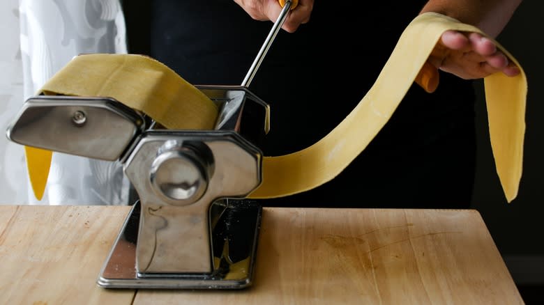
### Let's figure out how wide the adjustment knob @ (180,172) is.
The true width of the adjustment knob @ (180,172) is 0.049 m.

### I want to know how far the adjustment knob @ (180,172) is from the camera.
Along the camera's viewing axis, the adjustment knob @ (180,172) is 0.827 m out.

